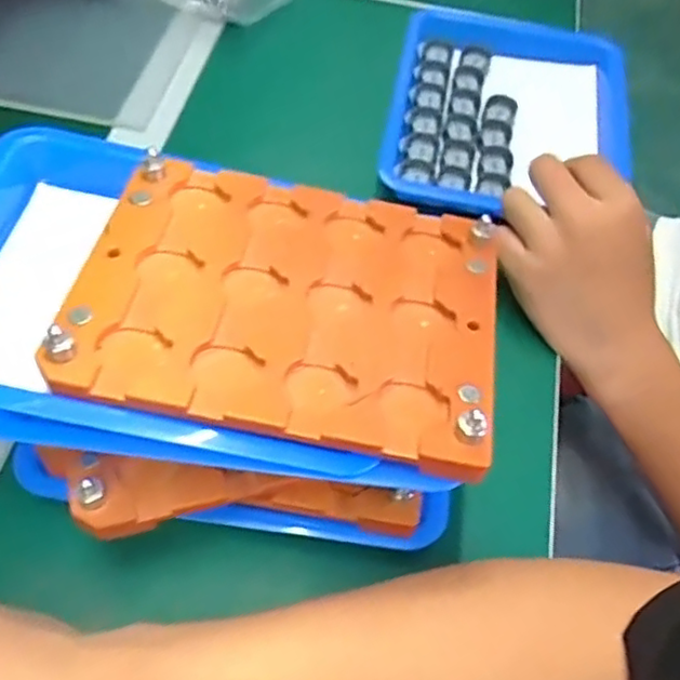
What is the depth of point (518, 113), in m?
0.501
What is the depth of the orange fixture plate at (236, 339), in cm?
31.7
